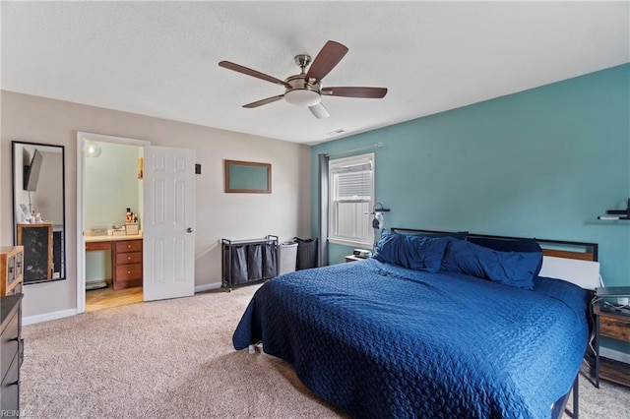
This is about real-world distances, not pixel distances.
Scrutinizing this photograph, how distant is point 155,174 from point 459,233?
12.7 ft

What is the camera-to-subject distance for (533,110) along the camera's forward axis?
2793mm

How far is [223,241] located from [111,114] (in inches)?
87.8

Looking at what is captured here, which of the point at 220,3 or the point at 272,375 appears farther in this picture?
the point at 272,375

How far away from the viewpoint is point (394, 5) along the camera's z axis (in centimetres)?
167

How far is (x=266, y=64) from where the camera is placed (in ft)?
7.75

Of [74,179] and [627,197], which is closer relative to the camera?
[627,197]

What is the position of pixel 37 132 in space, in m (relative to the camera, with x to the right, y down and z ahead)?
(-3.05, -0.85, 3.13)

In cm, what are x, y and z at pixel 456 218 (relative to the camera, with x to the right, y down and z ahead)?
(168, 11, 338)

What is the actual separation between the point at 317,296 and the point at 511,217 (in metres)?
2.26

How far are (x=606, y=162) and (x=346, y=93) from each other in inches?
89.4

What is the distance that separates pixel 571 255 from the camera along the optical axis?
254cm

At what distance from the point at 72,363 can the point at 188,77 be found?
8.57 feet

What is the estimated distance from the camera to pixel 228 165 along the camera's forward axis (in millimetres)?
4547

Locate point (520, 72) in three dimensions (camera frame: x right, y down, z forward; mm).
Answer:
(1775, -1187, 2459)

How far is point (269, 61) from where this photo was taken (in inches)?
91.1

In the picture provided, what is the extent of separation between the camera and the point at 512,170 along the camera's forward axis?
115 inches

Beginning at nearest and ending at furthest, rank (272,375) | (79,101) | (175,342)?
(272,375) → (175,342) → (79,101)

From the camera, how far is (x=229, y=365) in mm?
2318

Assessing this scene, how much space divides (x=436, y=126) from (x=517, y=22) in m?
1.81

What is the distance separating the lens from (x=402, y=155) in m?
3.99

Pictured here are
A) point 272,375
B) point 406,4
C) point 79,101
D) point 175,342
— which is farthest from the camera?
point 79,101

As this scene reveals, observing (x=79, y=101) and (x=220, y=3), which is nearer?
(x=220, y=3)
